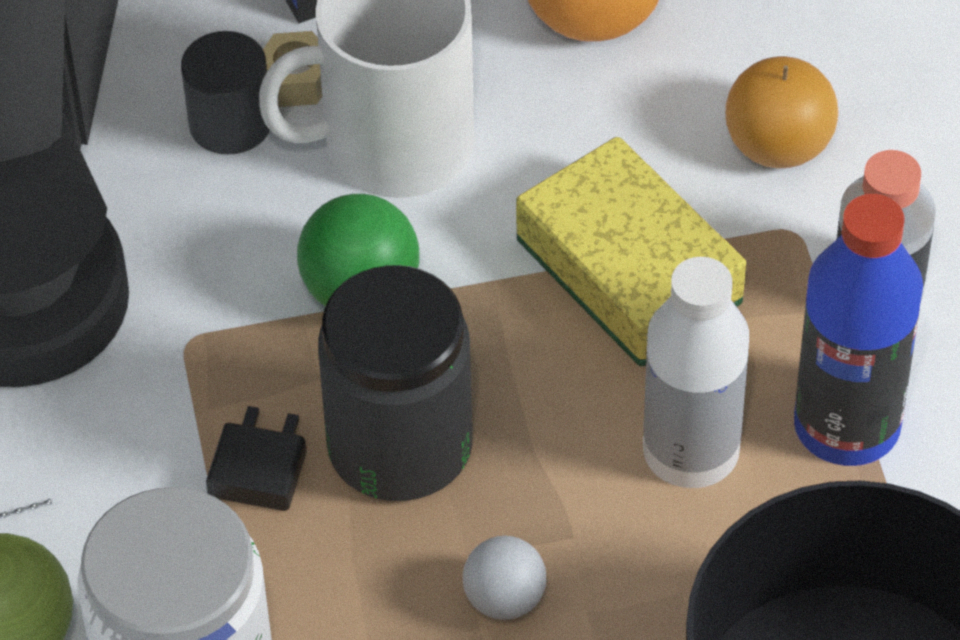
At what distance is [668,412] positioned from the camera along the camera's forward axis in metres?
1.757

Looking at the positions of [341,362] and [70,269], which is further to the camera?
[70,269]

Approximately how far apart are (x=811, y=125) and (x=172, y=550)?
0.468 metres

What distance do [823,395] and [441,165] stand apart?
27.4cm

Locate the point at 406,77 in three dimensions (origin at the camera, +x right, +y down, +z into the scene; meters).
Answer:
(-0.039, -0.130, 1.838)

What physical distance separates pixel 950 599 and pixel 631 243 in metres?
0.268

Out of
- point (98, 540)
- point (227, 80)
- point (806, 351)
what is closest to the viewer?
point (98, 540)

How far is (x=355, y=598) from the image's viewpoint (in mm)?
1770

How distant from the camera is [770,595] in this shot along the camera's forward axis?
1756 mm

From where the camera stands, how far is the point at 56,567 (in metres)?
1.723

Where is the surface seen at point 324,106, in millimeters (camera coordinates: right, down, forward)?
(-87, -119, 1907)

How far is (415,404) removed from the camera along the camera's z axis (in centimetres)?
172.7

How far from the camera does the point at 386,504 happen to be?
5.915 ft

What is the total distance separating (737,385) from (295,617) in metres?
0.257

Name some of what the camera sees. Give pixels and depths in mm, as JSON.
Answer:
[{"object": "jar", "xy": [396, 383], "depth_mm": 1715}]

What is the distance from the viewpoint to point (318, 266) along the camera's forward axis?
1832mm

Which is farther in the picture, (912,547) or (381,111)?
(381,111)

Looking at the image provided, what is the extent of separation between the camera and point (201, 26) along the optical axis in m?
1.999
